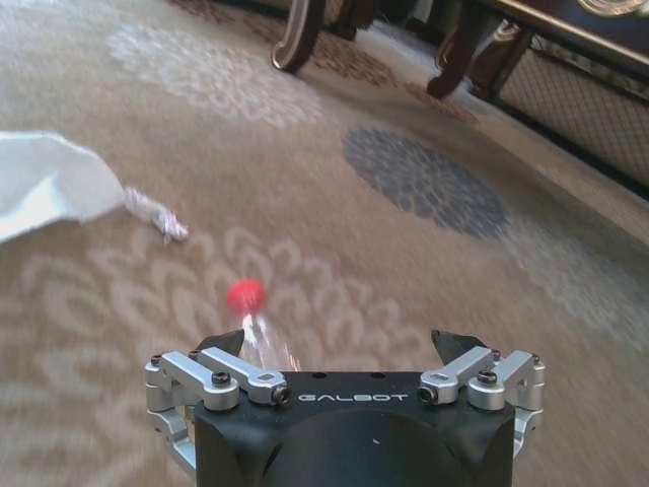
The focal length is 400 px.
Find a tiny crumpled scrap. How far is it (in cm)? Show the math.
Pixel: (157, 213)
Edge pixels: (147, 223), (162, 204)
Size in pixels = √((162 − 147)² + (223 − 204)²) = 24 px
Physical size ≈ 2.5 cm
Depth = focal length × physical size / size in pixels = 400 × 2.5 / 24 = 41.7 cm
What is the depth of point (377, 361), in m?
0.380
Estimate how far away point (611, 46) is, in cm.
48.6
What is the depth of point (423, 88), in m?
1.422
